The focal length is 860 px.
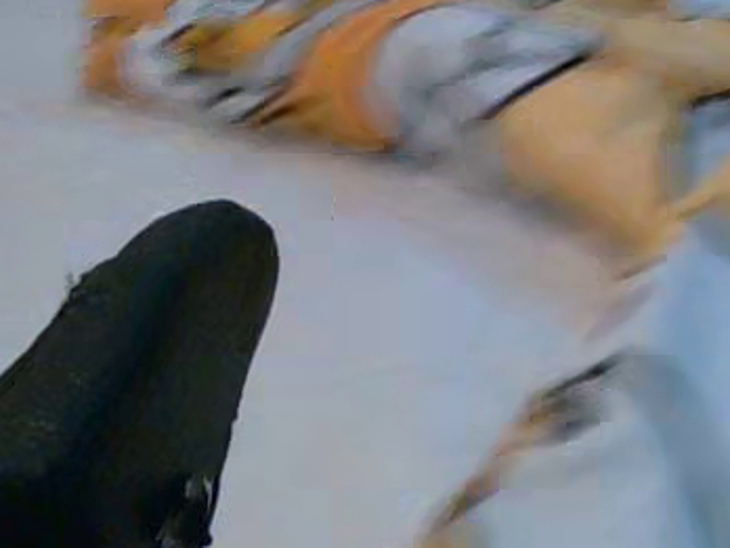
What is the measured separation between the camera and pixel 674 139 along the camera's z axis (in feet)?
1.164

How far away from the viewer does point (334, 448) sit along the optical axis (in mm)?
357

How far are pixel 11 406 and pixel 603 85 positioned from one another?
13.92 inches

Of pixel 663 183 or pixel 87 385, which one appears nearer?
pixel 87 385

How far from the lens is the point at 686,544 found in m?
0.258

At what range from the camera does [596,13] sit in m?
0.437

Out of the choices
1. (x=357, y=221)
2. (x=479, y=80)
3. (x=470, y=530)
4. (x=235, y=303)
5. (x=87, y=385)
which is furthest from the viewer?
(x=357, y=221)

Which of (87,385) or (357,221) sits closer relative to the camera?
(87,385)

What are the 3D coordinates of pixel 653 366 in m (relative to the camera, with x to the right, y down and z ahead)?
(0.097, 0.032, 0.287)

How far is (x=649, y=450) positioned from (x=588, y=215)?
4.81 inches

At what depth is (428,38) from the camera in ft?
1.415

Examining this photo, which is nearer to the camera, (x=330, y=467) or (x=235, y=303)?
(x=235, y=303)

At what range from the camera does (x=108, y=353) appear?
0.237ft

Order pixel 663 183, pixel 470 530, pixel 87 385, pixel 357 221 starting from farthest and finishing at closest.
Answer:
1. pixel 357 221
2. pixel 663 183
3. pixel 470 530
4. pixel 87 385

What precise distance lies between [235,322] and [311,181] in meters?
0.427

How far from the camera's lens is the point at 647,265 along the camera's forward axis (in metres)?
0.313

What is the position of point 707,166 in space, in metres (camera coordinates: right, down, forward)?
(0.139, -0.043, 0.335)

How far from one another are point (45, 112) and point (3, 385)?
2.243 feet

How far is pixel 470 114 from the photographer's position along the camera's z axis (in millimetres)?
397

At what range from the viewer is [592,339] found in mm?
301

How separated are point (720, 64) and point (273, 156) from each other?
280 millimetres

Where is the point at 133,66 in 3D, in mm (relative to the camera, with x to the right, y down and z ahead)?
(-161, -146, 617)

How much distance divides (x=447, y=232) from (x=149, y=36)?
317 millimetres
